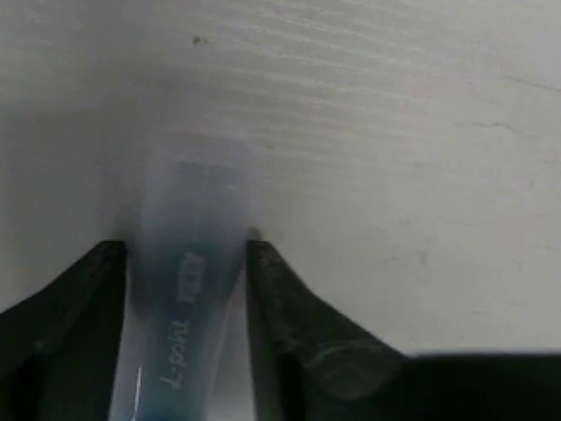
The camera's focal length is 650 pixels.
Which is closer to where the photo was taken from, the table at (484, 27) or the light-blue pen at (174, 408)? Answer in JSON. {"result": "table"}
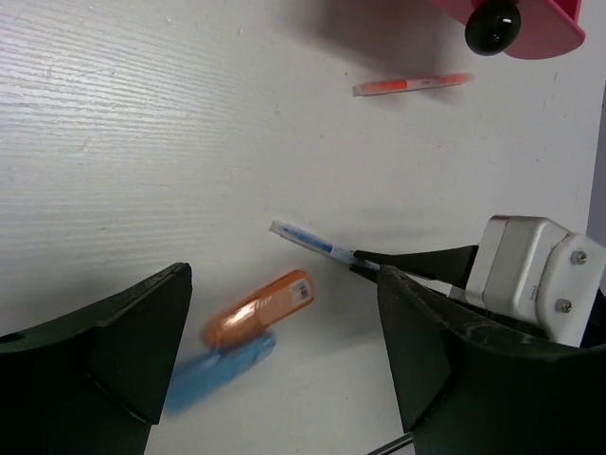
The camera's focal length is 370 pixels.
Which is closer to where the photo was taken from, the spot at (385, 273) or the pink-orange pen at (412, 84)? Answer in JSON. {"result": "spot at (385, 273)"}
